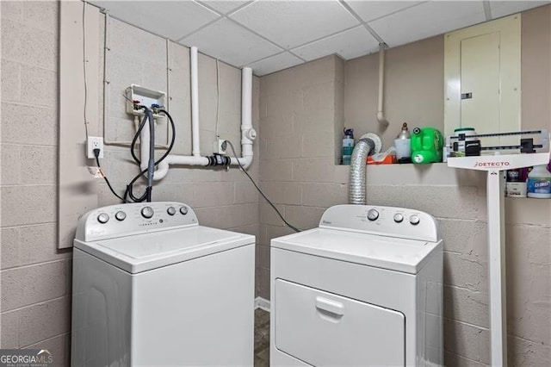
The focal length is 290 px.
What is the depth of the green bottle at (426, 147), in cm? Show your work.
Edge pixels: (426, 126), (426, 164)
Physical size ≈ 22.1 cm
Apparent size = 164 − 126 = 38 px
Distance = focal length × physical size / apparent size = 290 × 22.1 / 38 = 168.7 cm
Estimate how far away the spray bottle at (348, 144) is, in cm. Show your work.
Edge pixels: (349, 128), (346, 165)
Physical size ≈ 27.3 cm
Apparent size = √((349 − 346)² + (165 − 128)²) = 37 px
Distance = focal length × physical size / apparent size = 290 × 27.3 / 37 = 214.0 cm
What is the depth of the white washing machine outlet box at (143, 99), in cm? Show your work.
Edge pixels: (125, 98), (166, 105)
Physical size ≈ 25.5 cm
Apparent size = √((166 − 125)² + (105 − 98)²) = 42 px
Distance = focal length × physical size / apparent size = 290 × 25.5 / 42 = 176.1 cm
